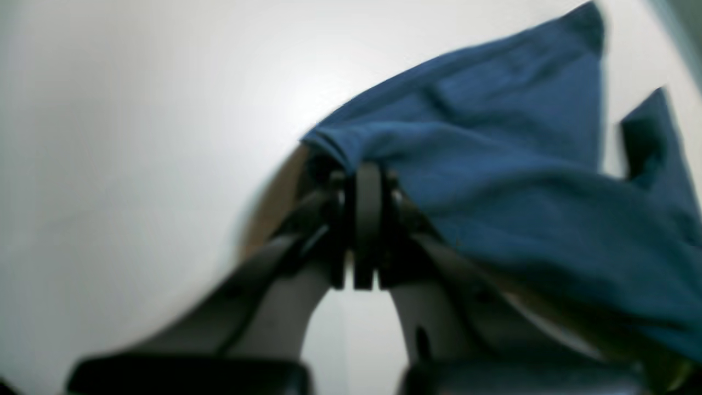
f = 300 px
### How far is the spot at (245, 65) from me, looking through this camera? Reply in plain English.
Relative to the camera, the spot at (245, 65) sits at a depth of 17.3 cm.

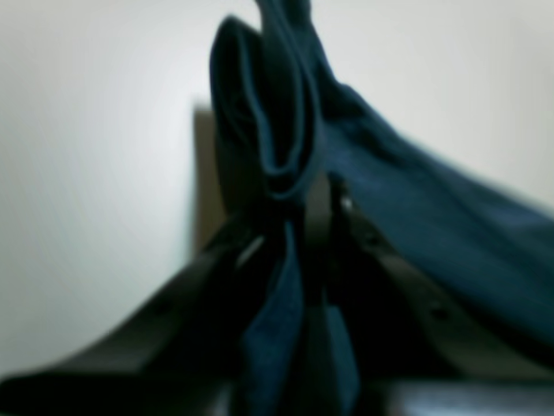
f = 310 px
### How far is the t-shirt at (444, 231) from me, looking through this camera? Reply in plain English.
Relative to the camera, the t-shirt at (444, 231) sits at a depth of 14.9 cm.

